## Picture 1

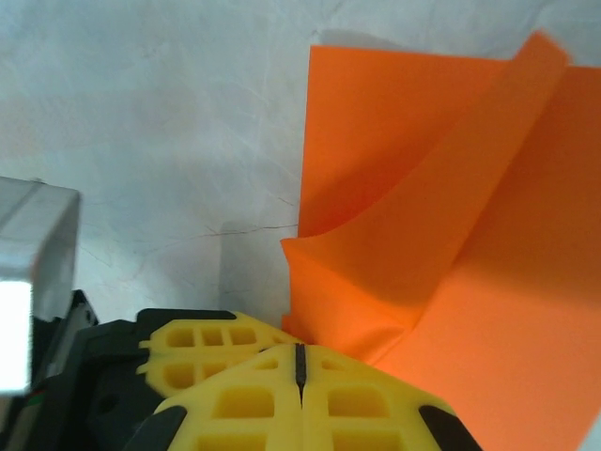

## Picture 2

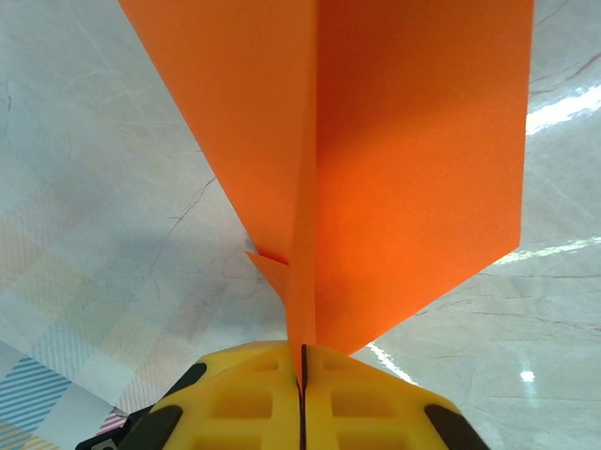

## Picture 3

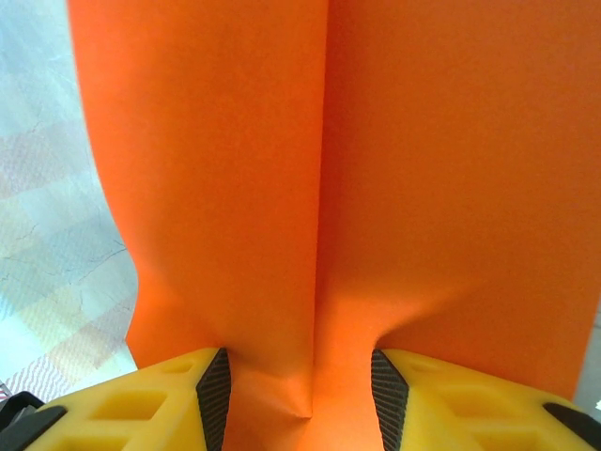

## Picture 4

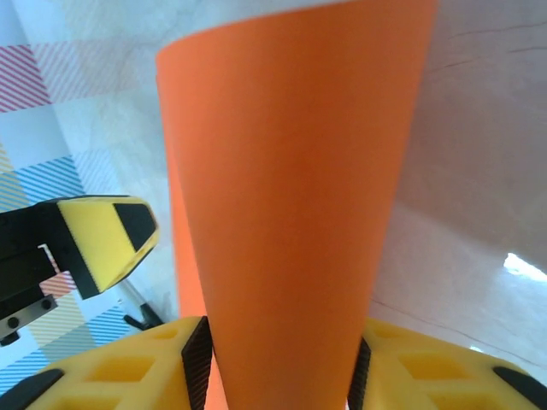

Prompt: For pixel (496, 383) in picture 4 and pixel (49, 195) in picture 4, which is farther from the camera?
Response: Pixel (49, 195) in picture 4 is deeper.

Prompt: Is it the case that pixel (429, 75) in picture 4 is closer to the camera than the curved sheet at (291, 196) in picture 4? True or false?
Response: False.

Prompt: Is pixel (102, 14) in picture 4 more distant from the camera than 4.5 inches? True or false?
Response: True.

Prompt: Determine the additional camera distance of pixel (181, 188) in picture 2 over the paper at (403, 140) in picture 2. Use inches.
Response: Approximately 2.0 inches.

